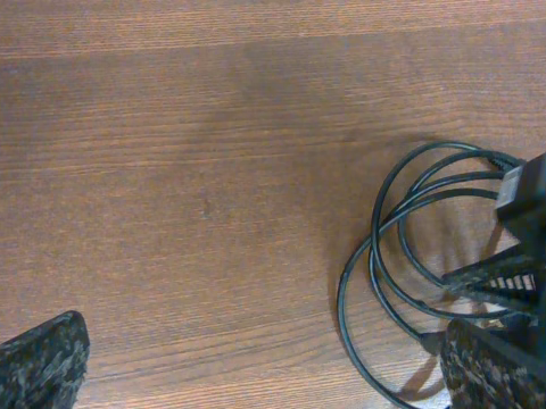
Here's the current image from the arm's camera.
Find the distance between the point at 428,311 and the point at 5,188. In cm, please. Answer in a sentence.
I'd say 35.6 cm.
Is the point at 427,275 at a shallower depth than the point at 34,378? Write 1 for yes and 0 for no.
0
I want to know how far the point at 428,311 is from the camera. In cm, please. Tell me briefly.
About 30.0 cm from the camera.
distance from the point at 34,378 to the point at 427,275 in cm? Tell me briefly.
Looks like 28.8 cm.
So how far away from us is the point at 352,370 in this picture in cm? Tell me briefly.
Estimated at 29.2 cm.
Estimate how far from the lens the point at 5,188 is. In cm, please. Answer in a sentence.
The point at 5,188 sits about 29.4 cm away.
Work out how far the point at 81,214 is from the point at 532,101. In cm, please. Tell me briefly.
About 40.7 cm.
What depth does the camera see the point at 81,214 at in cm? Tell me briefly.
29.5 cm from the camera.
